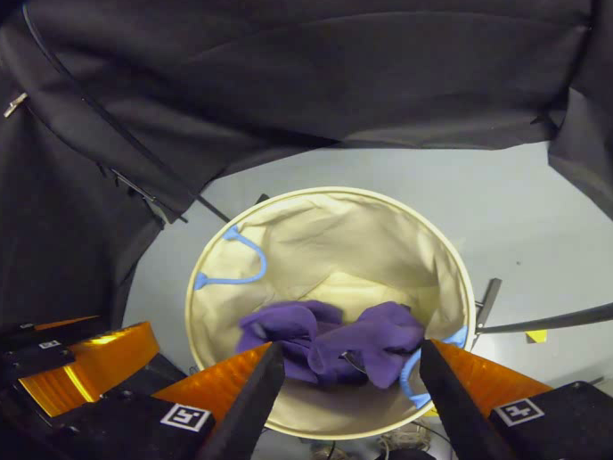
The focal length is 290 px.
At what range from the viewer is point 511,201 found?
690 mm

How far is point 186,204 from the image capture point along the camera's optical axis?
3.892 feet

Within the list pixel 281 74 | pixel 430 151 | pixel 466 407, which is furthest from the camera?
pixel 430 151

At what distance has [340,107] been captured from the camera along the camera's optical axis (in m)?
0.750

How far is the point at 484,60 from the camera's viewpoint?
0.530 metres

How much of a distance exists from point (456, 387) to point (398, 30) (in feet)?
2.404

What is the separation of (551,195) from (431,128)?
0.460m

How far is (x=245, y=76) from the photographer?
0.673m

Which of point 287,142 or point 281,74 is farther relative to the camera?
point 287,142

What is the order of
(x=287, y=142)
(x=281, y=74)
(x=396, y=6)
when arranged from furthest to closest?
(x=287, y=142) > (x=281, y=74) > (x=396, y=6)

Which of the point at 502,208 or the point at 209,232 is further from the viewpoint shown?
the point at 209,232

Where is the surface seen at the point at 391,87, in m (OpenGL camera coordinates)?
(0.218, 0.438, -0.665)

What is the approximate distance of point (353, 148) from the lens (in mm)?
971

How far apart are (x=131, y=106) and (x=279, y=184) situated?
618 millimetres

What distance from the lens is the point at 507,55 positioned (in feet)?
1.628

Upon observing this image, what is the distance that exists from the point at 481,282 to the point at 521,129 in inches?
23.81

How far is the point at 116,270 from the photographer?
1.149 meters

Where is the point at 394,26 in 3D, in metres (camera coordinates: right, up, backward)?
(0.180, 0.529, -0.477)

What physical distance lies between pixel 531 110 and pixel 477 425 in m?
1.041

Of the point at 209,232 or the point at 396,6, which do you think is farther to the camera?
the point at 209,232

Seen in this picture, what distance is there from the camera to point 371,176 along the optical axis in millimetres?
901

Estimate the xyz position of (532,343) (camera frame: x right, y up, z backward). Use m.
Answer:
(0.556, -0.340, -0.507)

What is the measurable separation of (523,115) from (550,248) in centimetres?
50.5
